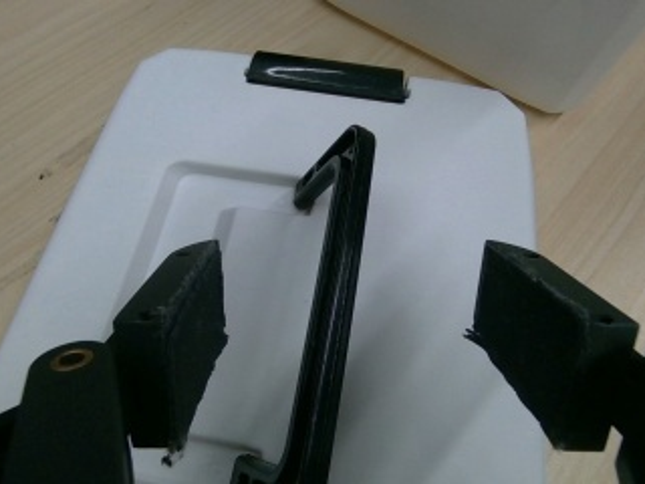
Tell me the distance from the viewpoint to the white tub at <508, 39>. Write unknown for anything that's not in the picture.
Answer:
Measured from the camera, the white tub at <508, 39> is 192 mm away.
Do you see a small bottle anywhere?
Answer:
no
Depth estimate for the black latch, please. Write unknown for anything that's not in the picture.
Answer:
In camera coordinates, the black latch has a depth of 184 mm.
Find the depth of the surface at <519, 440>.
Answer:
Along the camera's viewing axis, the surface at <519, 440> is 134 mm out.
In this photo, does the surface at <353, 69> lie less than 300 mm from the point the shot was taken from?
Answer:
yes
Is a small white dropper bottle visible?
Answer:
no
